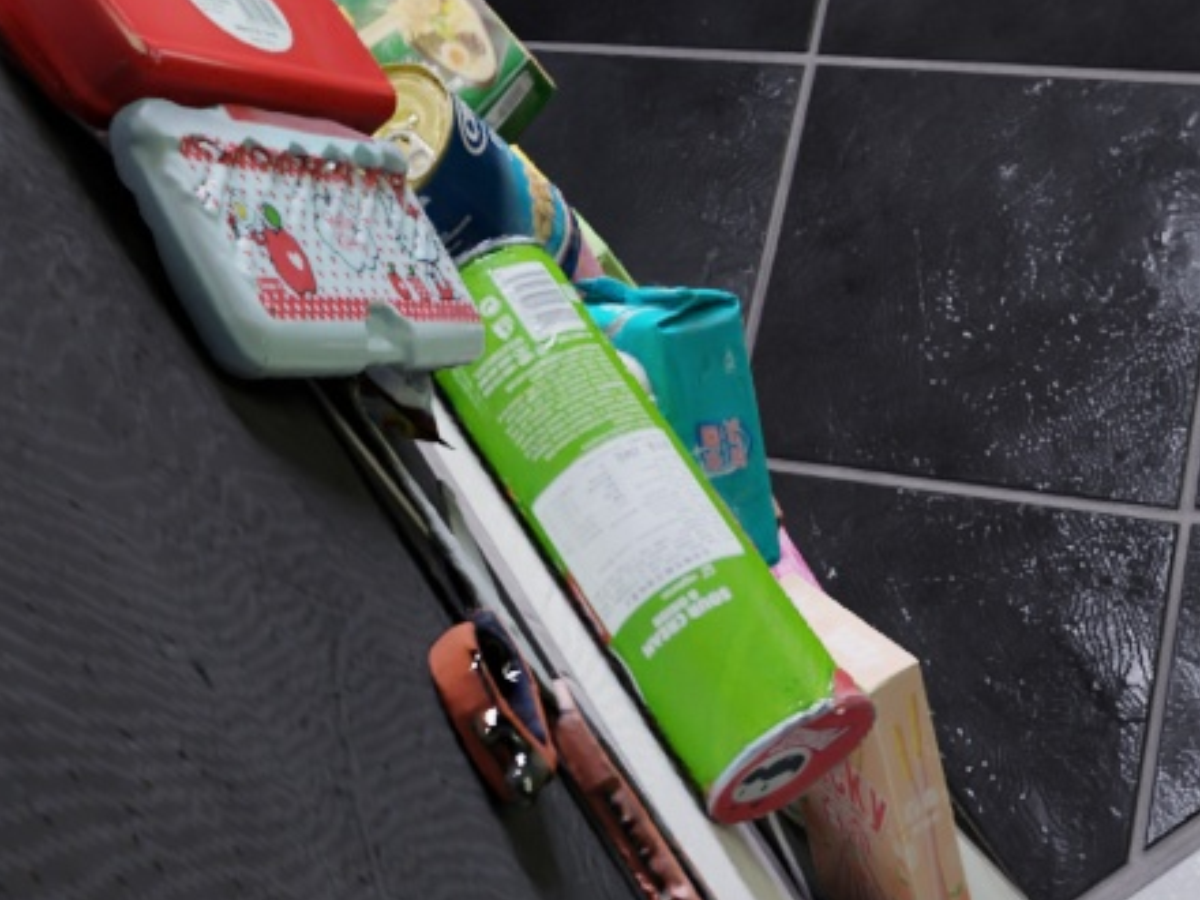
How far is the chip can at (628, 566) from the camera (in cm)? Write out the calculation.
Opposite edges: (457, 267), (820, 782)
Actual span parallel to the image plane: about 24.0 cm
Apparent span = sqrt((820 - 457)^2 + (782 - 267)^2) = 630 px
Focal length: about 2500 px
Depth = focal length * actual span / apparent span = 2500 * 24.0 / 630 = 95.2 cm
